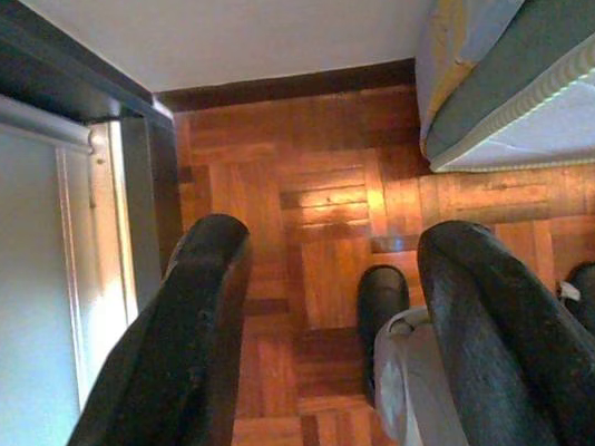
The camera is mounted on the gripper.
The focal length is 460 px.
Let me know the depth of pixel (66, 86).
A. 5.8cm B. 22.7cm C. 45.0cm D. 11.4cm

C.

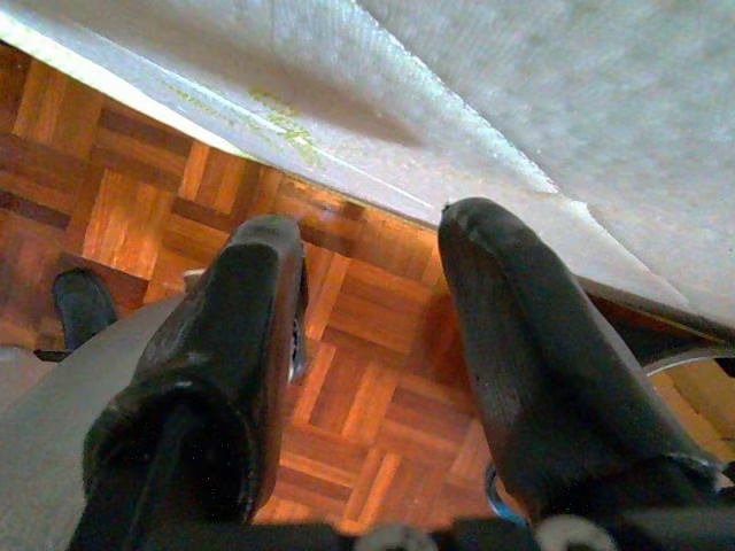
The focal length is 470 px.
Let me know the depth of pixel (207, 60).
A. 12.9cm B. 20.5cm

A.

